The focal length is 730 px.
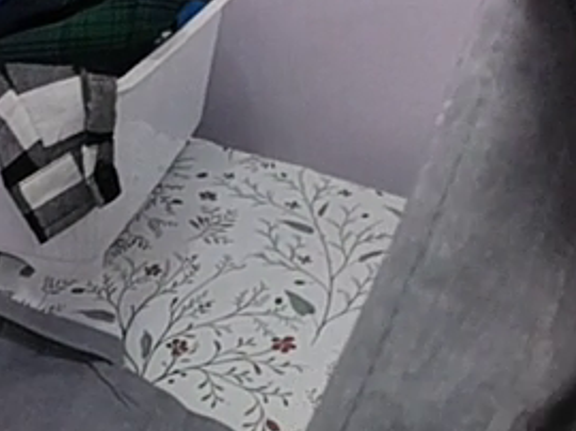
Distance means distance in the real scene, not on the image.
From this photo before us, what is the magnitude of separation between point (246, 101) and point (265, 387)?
1.363 ft

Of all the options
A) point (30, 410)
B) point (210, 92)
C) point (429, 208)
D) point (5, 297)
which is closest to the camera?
point (429, 208)

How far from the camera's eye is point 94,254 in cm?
53.5

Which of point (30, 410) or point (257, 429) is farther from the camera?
point (257, 429)

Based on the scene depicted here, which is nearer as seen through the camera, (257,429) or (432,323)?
(432,323)

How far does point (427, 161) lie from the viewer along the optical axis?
9.7 centimetres

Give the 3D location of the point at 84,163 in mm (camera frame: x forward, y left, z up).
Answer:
(432, 124, 32)

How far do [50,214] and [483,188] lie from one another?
386mm

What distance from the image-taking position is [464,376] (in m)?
0.103

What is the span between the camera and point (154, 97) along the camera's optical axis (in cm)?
53.4

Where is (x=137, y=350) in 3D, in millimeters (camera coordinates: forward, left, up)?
(491, 104, -93)

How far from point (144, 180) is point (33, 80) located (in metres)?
0.167

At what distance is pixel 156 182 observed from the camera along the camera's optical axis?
2.090 feet

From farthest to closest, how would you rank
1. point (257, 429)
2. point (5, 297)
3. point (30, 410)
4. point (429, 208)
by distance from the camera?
point (5, 297) > point (257, 429) > point (30, 410) > point (429, 208)

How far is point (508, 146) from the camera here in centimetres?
9.9

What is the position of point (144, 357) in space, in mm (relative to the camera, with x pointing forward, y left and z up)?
(486, 99, -97)

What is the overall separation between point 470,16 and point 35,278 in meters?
0.471

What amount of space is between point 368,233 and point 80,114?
0.312 meters

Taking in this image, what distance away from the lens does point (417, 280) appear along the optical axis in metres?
0.096

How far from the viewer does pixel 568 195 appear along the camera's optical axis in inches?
4.18

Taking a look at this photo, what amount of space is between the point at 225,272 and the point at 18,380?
0.203m

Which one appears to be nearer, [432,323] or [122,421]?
[432,323]

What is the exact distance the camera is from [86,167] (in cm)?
43.2
